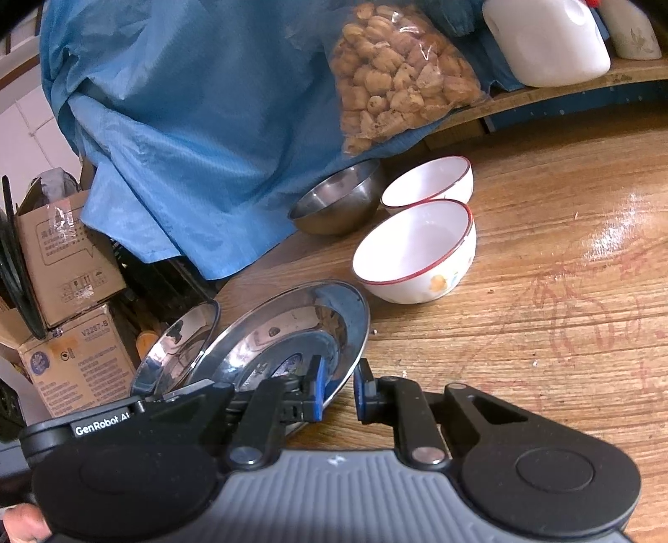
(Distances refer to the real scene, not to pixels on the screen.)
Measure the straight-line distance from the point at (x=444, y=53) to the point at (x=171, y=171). 40.5 cm.
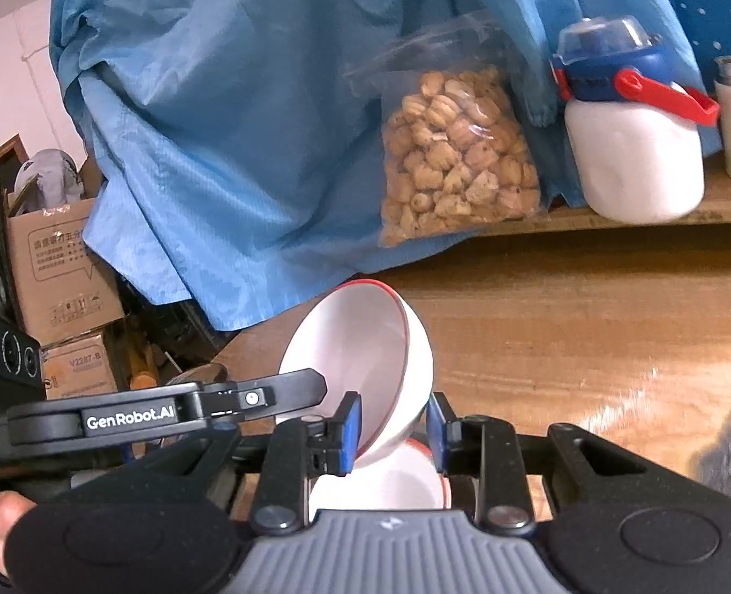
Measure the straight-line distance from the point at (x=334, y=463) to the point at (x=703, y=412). 22.9 cm.
